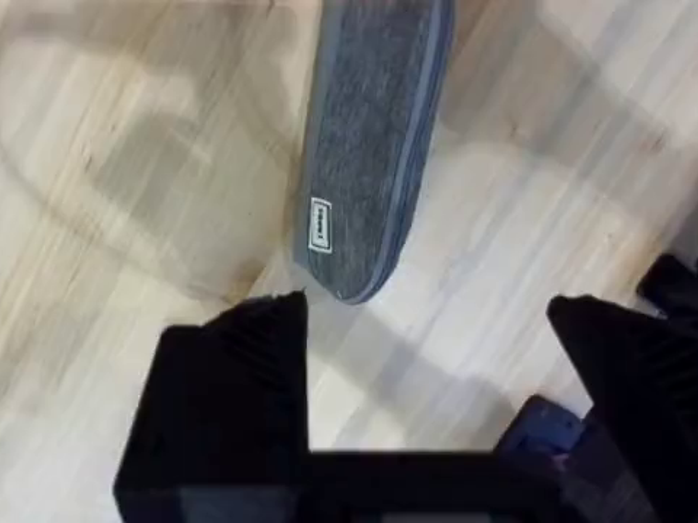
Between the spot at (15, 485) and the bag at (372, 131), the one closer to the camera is the bag at (372, 131).
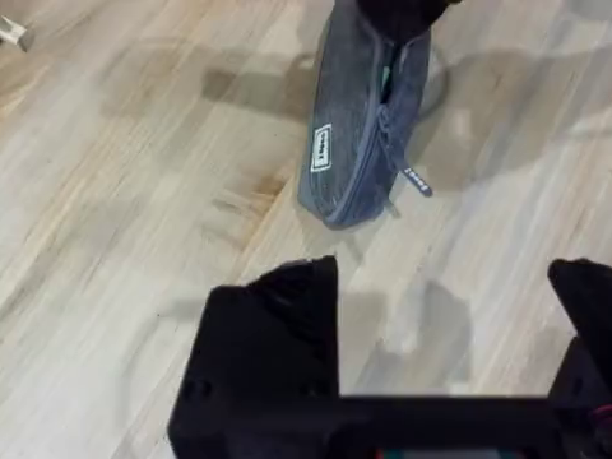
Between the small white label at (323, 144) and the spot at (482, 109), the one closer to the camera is the small white label at (323, 144).
